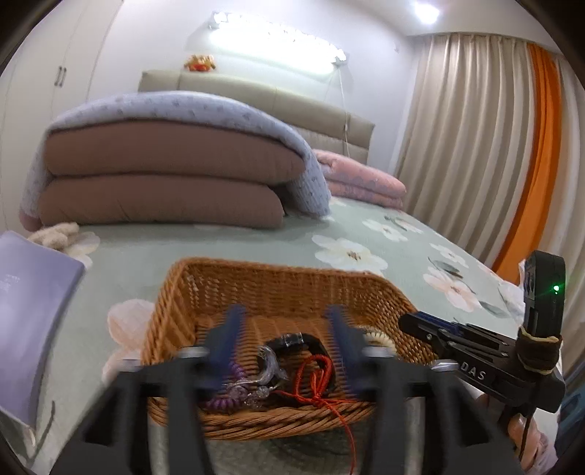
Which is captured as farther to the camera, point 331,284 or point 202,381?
point 331,284

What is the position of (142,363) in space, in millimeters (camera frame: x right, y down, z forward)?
(-96, 75, 113)

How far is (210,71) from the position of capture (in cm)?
115.5

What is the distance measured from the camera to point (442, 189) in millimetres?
1517

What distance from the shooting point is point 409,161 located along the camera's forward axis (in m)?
1.86

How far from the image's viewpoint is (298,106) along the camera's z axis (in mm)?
1397

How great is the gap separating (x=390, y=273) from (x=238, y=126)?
47.0cm

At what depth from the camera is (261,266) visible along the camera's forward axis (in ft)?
0.87

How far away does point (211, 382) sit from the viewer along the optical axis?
0.07 m

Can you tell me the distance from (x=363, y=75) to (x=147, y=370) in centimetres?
234.1

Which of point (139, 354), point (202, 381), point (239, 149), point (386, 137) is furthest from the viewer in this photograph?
point (386, 137)

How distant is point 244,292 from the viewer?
0.847ft

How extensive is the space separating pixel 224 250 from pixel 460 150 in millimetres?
1941

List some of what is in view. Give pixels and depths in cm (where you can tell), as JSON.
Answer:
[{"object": "purple coil tie", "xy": [223, 402]}, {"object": "black band", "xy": [296, 339]}, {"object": "lilac book", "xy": [32, 310]}, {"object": "wicker basket", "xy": [278, 284], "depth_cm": 26.9}, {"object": "crystal bead chain", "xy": [255, 387]}, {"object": "red cord", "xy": [318, 387]}]

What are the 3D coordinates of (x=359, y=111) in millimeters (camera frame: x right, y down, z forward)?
(661, -1274, 1718)

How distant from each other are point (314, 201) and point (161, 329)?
554mm

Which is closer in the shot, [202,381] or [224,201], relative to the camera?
[202,381]

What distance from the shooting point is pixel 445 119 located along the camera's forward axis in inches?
53.00
